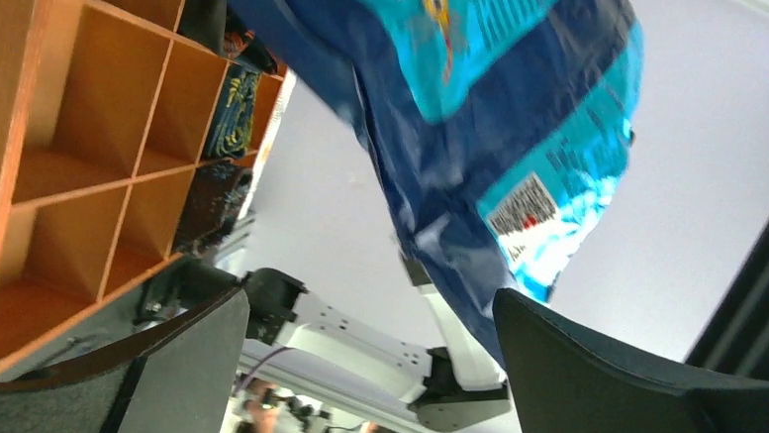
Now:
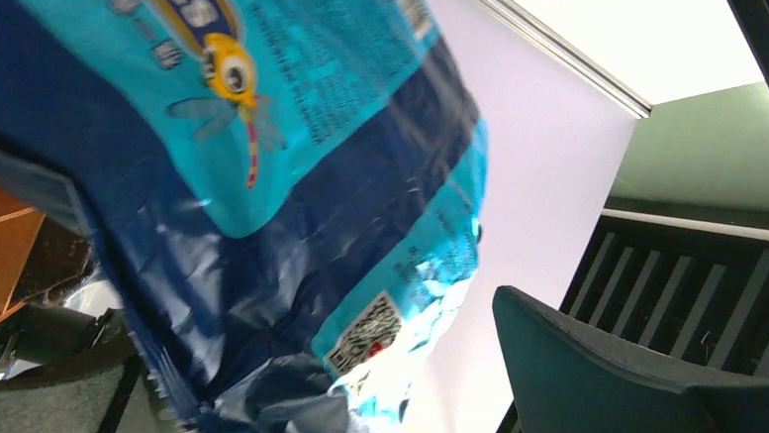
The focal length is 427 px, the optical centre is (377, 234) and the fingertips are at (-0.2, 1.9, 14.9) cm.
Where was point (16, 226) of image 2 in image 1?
[172, 184]
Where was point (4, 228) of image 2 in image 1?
[163, 185]
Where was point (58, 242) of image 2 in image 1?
[202, 199]
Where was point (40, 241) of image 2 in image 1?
[189, 199]
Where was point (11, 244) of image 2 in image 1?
[169, 199]
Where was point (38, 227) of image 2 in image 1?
[187, 185]
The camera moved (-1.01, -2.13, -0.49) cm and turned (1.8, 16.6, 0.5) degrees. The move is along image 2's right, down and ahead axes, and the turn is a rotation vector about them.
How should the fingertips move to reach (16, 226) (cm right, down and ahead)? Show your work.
Match in image 1: (172, 184)
Lens distortion: small
With the camera's turn undone = (172, 184) rotated by (-1.8, -16.6, -0.5) degrees = (-10, 191)
Parallax in y = 191 − 226 = -35 px
Pixels from centre = 191 − 234 = -43 px
Depth = (focal length × move down − pixels from centre × move ahead) ÷ parallax = (427 × (-2.13) − (-43) × (-0.49)) ÷ (-35) = (-909.51 − 21.07) ÷ (-35) = -930.58 ÷ (-35) = 26.6 cm
Right of the camera ≈ -22.8 cm
Down from the camera ≈ -0.5 cm
From the fingertips = (right, down, depth) − fingertips = (-22.8, -0.5, 26.6) − (-0.2, 1.9, 14.9) = (-22.6, -2.4, 11.7) cm
Between the fingers? no
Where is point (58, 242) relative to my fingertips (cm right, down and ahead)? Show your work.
Match in image 1: (202, 199)
Lens distortion: small
With the camera's turn undone = (202, 199) rotated by (-1.8, -16.6, -0.5) degrees = (33, 210)
Parallax in y = 210 − 242 = -32 px
Pixels from centre = 210 − 234 = -24 px
Depth = (focal length × move down − pixels from centre × move ahead) ÷ parallax = (427 × (-2.13) − (-24) × (-0.49)) ÷ (-32) = (-909.51 − 11.76) ÷ (-32) = -921.27 ÷ (-32) = 28.8 cm
Right of the camera ≈ -21.8 cm
Down from the camera ≈ 0.5 cm
From the fingertips = (right, down, depth) − fingertips = (-21.8, 0.5, 28.8) − (-0.2, 1.9, 14.9) = (-21.6, -1.4, 13.9) cm
Between the fingers? no
